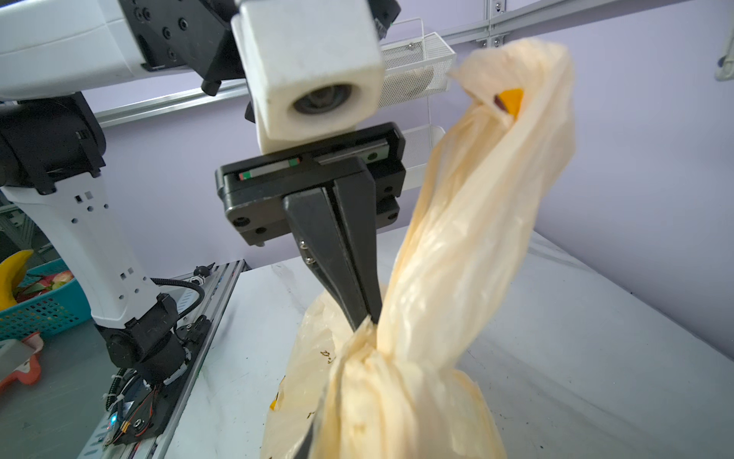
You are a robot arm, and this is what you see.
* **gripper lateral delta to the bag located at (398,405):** Right by 1.0 centimeters.
